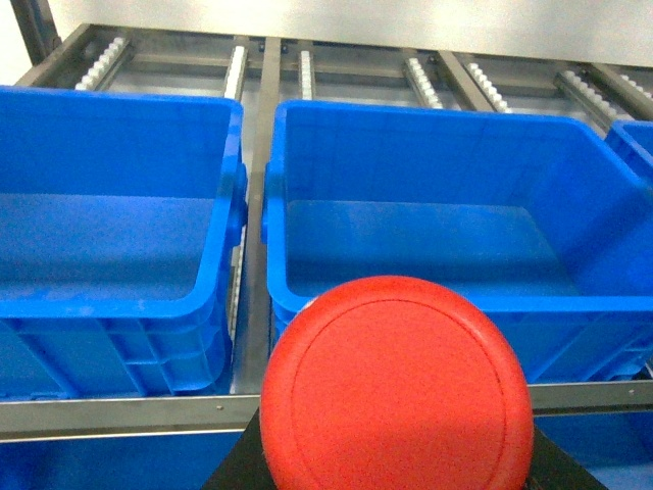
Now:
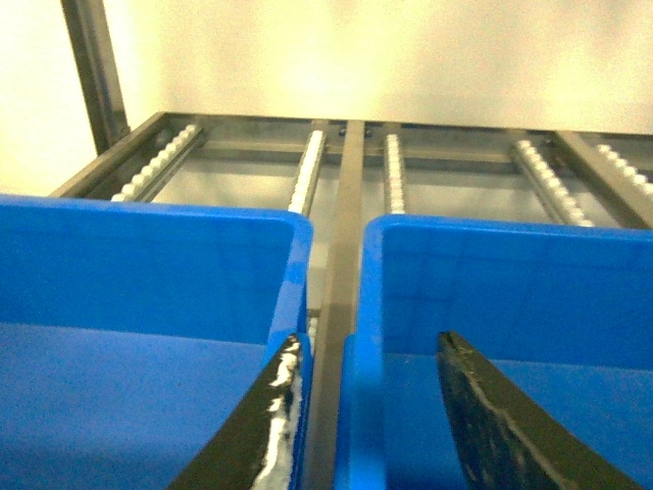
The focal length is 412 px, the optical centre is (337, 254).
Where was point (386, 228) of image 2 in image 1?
[289, 107]
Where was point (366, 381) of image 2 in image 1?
[276, 176]
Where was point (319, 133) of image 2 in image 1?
[241, 48]
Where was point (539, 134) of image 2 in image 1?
[426, 53]
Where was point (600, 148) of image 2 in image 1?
[470, 66]
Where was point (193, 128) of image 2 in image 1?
[121, 40]
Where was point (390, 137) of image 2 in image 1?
[303, 53]
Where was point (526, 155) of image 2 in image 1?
[413, 70]
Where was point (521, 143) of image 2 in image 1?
[411, 60]
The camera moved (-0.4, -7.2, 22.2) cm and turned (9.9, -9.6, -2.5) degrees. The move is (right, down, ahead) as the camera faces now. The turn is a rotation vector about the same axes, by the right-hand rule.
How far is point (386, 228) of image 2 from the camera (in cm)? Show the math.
Same point in image 1: (289, 107)
Lens distortion: small
With the camera's turn undone = (289, 107) rotated by (-9.9, 9.6, 2.5) degrees = (364, 183)
Shift in y = 183 − 228 = -45 px
Pixels from centre = 183 − 254 = -71 px
Depth = (focal length × move down − pixels from centre × move ahead) / shift = (412 × (-7.2) − (-71) × 22.2) / (-45) = (-2966.4 − (-1576.2)) / (-45) = -1390.2 / (-45) = 30.9 cm
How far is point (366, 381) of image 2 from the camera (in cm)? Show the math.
Same point in image 1: (276, 176)
Lens distortion: small
With the camera's turn undone = (276, 176) rotated by (-9.9, 9.6, 2.5) degrees = (348, 248)
Shift in y = 248 − 381 = -133 px
Pixels from centre = 248 − 254 = -6 px
Depth = (focal length × move down − pixels from centre × move ahead) / shift = (412 × (-7.2) − (-6) × 22.2) / (-133) = (-2966.4 − (-133.2)) / (-133) = -2833.2 / (-133) = 21.3 cm
